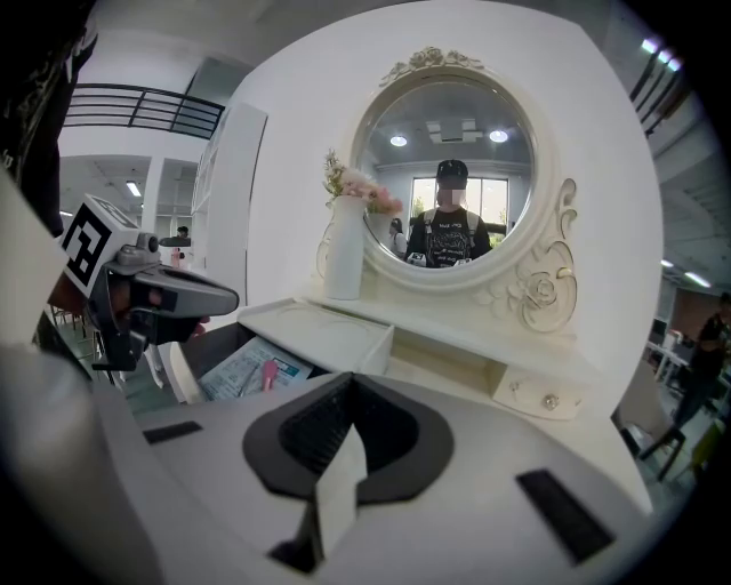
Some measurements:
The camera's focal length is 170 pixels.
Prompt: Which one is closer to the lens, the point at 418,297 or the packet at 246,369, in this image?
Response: packet at 246,369

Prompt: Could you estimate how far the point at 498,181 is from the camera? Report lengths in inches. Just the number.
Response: 10.8

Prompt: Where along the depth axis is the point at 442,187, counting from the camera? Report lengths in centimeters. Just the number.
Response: 35.1

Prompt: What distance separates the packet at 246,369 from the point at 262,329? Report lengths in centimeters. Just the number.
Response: 7.1

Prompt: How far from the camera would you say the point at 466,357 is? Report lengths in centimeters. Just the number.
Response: 31.5

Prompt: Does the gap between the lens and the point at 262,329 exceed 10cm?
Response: yes

